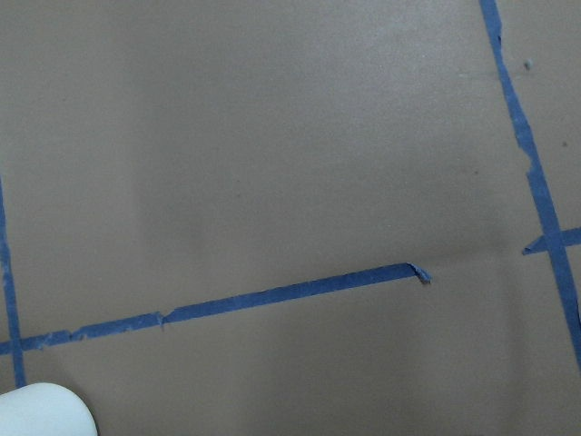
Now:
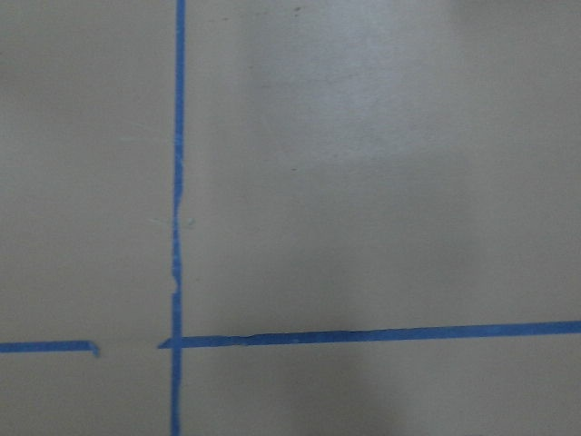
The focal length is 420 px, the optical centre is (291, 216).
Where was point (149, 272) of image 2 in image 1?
[479, 150]
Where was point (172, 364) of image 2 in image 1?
[555, 273]
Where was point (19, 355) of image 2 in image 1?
[300, 304]
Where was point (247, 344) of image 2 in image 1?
out of view
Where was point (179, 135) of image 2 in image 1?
out of view
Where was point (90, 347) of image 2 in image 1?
[411, 272]
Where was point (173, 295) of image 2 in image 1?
[529, 175]
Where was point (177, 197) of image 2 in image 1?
[496, 35]
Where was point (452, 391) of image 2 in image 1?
out of view
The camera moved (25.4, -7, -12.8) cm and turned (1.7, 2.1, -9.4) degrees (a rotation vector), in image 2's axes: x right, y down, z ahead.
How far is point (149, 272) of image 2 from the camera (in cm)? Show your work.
In image 1: (479, 150)
Lens distortion: small
With the camera's turn undone = (479, 150) rotated by (-1.7, -2.1, 9.4) degrees = (467, 193)
Parallax in x = 467 - 149 = 318 px
Pixels from centre = 467 - 291 = 176 px
Depth = (focal length * move right - pixels from centre * move ahead) / parallax = (420 * 25.4 - 176 * (-12.8)) / 318 = (10668 - (-2252.8)) / 318 = 12920.8 / 318 = 40.6 cm
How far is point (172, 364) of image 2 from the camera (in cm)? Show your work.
In image 1: (555, 273)
Lens distortion: small
With the camera's turn undone = (555, 273) rotated by (-1.7, -2.1, 9.4) degrees = (522, 325)
Parallax in x = 522 - 172 = 350 px
Pixels from centre = 522 - 291 = 231 px
Depth = (focal length * move right - pixels from centre * move ahead) / parallax = (420 * 25.4 - 231 * (-12.8)) / 350 = (10668 - (-2956.8)) / 350 = 13624.8 / 350 = 38.9 cm
